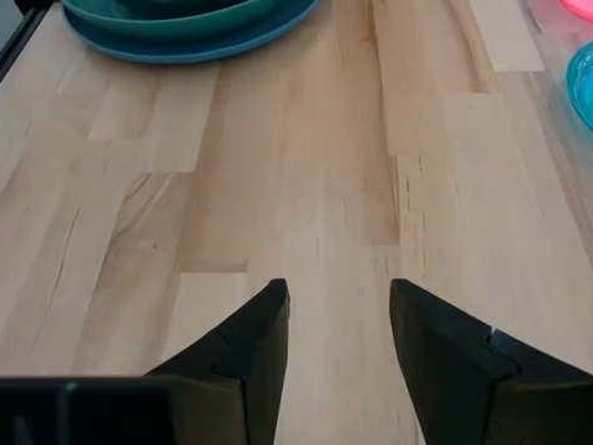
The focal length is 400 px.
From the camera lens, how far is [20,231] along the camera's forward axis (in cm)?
27.2

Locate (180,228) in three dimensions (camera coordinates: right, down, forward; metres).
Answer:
(-0.075, 0.004, 0.265)

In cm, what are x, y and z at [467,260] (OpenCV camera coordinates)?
(10.3, 2.3, 23.8)

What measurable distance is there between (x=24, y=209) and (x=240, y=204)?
152 millimetres

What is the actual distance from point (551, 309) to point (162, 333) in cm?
21.9

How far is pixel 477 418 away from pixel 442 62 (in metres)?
0.335

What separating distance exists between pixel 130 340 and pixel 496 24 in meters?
0.396

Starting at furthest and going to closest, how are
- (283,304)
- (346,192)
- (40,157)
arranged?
(40,157) → (346,192) → (283,304)

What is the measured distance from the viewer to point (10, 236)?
27.1cm

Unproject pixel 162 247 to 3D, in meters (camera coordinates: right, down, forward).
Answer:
(-0.085, 0.016, 0.258)

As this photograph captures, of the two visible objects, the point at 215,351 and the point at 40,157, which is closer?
the point at 215,351

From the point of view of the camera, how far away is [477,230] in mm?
249

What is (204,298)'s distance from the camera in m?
0.238

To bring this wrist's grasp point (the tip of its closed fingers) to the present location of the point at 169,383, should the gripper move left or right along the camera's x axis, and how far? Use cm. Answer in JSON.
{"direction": "left", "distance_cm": 2.5}

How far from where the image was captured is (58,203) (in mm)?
283

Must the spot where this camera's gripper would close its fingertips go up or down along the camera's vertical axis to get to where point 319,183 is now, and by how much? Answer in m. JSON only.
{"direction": "up", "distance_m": 0.046}

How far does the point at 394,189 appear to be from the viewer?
27.0 cm

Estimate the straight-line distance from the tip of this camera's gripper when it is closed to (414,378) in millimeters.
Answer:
29

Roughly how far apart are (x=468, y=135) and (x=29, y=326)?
314mm

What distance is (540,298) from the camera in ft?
0.730

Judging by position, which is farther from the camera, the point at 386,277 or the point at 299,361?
the point at 386,277

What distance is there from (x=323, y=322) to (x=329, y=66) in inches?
8.85

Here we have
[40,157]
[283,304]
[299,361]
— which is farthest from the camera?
[40,157]

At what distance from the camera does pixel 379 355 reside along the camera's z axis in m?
0.213

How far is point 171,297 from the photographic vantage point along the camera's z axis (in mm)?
239

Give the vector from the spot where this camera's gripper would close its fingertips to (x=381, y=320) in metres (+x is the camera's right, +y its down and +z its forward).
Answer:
(0.034, 0.036, 0.114)

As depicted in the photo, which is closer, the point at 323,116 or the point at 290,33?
the point at 323,116
